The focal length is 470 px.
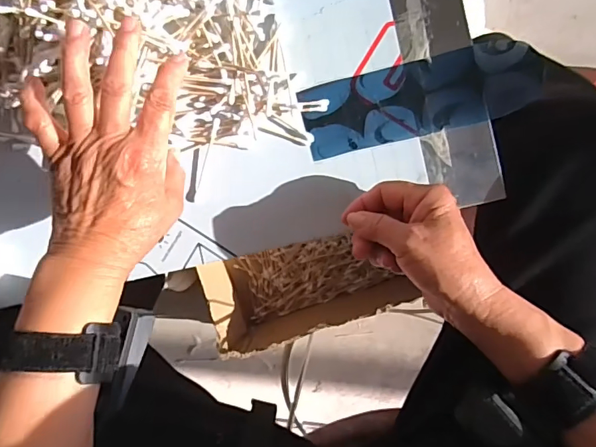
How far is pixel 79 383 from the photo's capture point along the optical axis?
0.933 feet

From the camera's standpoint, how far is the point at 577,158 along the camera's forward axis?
1.136 feet

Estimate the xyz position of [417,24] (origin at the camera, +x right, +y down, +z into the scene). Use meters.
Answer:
(0.097, -0.161, 0.363)

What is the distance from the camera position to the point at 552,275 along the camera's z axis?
1.116 ft

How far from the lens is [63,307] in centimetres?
28.7

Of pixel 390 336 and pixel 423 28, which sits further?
pixel 390 336

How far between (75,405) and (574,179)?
36.9 centimetres

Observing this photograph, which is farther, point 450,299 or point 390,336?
point 390,336

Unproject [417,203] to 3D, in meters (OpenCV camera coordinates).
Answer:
(0.086, -0.015, 0.332)

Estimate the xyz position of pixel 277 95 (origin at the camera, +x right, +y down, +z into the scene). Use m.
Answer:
(-0.016, -0.107, 0.380)

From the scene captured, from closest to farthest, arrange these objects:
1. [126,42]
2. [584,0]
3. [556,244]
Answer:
[126,42] < [556,244] < [584,0]

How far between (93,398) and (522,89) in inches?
14.82

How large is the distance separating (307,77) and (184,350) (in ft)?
2.20

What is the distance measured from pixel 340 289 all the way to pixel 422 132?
1.607ft

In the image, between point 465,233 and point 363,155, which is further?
point 363,155

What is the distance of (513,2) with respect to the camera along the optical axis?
768 millimetres

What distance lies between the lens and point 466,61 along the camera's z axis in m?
0.36

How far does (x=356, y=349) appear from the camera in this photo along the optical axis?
34.34 inches

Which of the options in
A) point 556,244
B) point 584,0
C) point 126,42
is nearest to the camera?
point 126,42

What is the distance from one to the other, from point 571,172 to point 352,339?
0.59m

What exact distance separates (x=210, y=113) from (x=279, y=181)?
0.08 metres

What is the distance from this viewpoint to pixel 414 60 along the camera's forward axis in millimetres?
367

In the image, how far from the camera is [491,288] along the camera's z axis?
1.002ft
